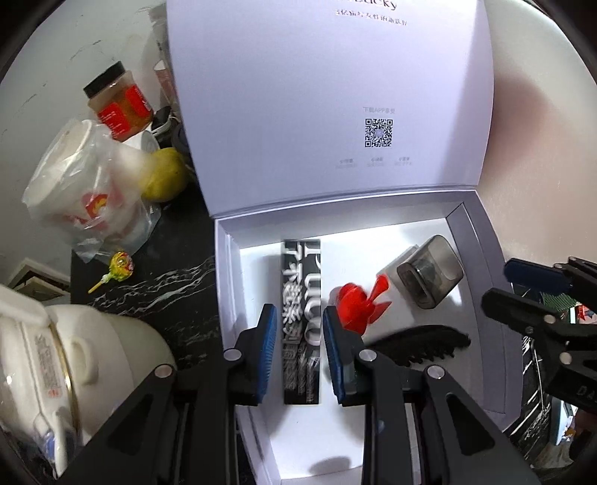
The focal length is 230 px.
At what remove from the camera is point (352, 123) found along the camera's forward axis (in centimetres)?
11.5

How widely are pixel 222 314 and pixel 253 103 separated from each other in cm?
11.9

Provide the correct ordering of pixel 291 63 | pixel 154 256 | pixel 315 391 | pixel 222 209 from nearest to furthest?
pixel 291 63 → pixel 315 391 → pixel 222 209 → pixel 154 256

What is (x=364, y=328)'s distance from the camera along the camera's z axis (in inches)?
6.27

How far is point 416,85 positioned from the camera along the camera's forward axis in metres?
0.099

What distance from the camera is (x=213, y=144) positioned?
0.113m

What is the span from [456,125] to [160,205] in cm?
28.7

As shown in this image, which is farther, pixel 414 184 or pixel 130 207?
pixel 130 207

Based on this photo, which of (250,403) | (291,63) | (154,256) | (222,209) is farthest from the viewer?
(154,256)

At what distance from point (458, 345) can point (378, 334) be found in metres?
0.077

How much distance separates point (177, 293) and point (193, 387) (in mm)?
145

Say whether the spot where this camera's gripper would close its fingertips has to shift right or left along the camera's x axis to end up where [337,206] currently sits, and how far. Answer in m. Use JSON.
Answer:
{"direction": "right", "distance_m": 0.029}

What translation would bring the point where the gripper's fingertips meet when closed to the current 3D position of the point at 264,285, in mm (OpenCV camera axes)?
(-27, -8, 55)

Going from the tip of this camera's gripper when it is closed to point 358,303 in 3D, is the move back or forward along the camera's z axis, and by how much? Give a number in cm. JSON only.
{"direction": "forward", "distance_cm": 3.1}

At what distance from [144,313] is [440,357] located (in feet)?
0.892

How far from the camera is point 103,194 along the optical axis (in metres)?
0.132

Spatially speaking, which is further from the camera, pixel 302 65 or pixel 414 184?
pixel 414 184

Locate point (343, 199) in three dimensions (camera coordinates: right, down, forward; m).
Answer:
(0.031, -0.036, 0.150)

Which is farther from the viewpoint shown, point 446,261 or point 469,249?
point 469,249

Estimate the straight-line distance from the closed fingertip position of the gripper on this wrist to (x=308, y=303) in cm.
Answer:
1.7

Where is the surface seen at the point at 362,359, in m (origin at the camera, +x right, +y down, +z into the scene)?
(0.024, 0.040, 0.076)

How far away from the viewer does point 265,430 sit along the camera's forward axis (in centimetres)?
14.0

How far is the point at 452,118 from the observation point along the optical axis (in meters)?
0.112

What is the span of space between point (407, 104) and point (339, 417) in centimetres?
23.1

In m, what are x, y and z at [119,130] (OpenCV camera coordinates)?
(-0.218, -0.150, 0.187)

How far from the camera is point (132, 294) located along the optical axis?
0.610 feet

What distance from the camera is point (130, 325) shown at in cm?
12.8
